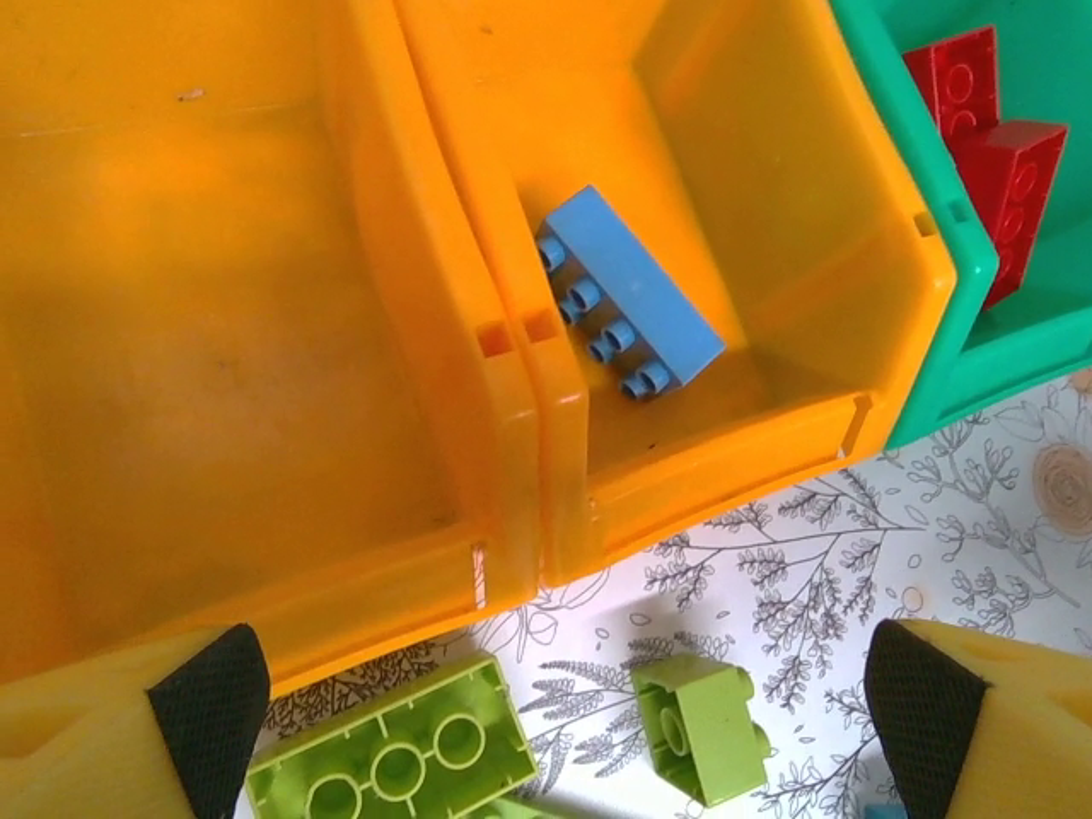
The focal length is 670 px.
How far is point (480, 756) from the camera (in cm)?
16.7
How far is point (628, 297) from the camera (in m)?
0.193
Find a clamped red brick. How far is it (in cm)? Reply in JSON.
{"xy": [1007, 162], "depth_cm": 22.2}
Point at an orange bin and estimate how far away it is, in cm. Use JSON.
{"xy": [719, 118], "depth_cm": 22.1}
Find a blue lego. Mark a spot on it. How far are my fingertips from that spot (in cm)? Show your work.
Where the fingertips would meet: pixel (564, 653), depth ~ 9.4 cm
Blue lego: pixel (611, 290), depth ~ 19.2 cm
Forward = object depth - fingertip depth = 19.2 - 9.4 = 9.8 cm
Right of the fingertips ~ 1.5 cm
Down from the fingertips ~ -6.9 cm
Distance = sqrt(forward**2 + right**2 + down**2) = sqrt(9.8**2 + 1.5**2 + (-6.9)**2) = 12.1 cm
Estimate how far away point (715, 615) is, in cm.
21.6
